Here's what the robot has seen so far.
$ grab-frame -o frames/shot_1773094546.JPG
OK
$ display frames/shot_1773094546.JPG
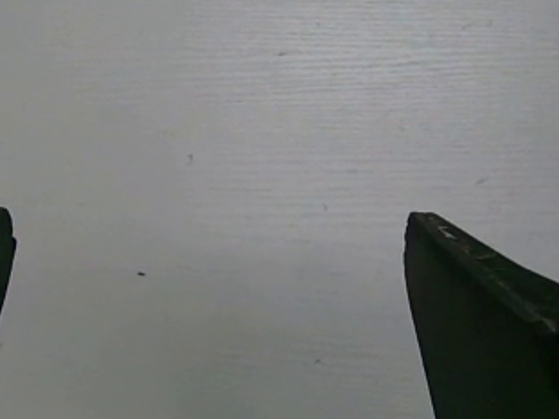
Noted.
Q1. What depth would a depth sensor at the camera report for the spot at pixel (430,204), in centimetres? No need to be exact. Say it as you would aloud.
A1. thirty-seven centimetres

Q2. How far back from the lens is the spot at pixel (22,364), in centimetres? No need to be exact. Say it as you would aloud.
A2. thirty-eight centimetres

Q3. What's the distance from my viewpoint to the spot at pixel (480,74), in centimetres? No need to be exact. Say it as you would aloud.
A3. thirty-seven centimetres

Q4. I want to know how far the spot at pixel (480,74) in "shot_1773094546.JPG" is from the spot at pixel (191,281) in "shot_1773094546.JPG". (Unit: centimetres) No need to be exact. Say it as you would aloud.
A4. nineteen centimetres

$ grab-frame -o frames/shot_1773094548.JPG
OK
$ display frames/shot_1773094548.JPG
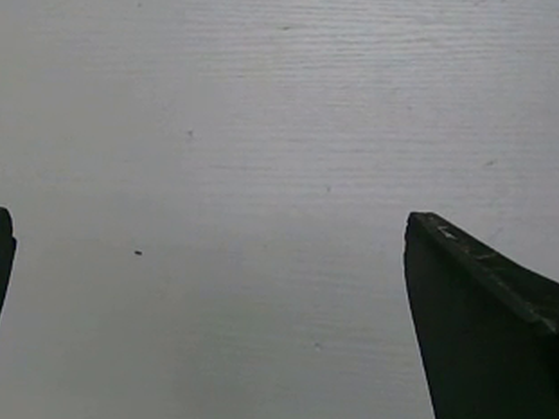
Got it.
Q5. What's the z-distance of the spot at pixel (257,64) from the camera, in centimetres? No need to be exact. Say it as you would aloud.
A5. thirty-six centimetres

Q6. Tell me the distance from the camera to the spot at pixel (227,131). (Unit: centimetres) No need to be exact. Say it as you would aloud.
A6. thirty-six centimetres

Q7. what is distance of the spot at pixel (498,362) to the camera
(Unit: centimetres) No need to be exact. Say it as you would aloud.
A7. ten centimetres

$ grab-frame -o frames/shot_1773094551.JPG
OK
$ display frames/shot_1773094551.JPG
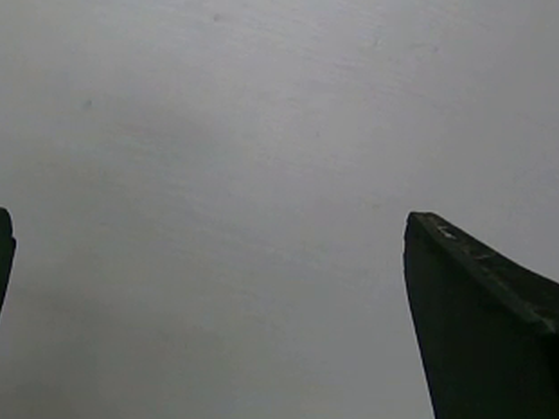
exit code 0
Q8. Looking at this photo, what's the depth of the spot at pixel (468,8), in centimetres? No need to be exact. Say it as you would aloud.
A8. thirty-five centimetres

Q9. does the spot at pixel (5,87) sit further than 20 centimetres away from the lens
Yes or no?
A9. yes

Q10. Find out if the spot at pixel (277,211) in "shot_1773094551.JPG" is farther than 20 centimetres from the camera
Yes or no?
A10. yes

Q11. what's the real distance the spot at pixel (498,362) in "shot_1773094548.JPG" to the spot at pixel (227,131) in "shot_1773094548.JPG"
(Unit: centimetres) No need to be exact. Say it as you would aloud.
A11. twenty-eight centimetres

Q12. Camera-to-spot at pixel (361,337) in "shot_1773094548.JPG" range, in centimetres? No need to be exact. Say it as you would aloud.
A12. thirty-six centimetres

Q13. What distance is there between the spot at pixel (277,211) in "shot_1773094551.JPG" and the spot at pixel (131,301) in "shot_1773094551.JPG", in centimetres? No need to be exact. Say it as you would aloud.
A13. eight centimetres

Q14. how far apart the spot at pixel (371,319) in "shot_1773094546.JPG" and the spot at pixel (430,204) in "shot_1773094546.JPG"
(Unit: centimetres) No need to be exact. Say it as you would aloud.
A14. seven centimetres

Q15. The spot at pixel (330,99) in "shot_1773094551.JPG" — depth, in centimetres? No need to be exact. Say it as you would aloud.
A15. thirty-five centimetres

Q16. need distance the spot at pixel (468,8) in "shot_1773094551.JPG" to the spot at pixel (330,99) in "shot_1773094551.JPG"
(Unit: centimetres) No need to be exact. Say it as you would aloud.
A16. eight centimetres

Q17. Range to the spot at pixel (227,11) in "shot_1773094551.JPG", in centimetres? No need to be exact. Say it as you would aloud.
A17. thirty-three centimetres

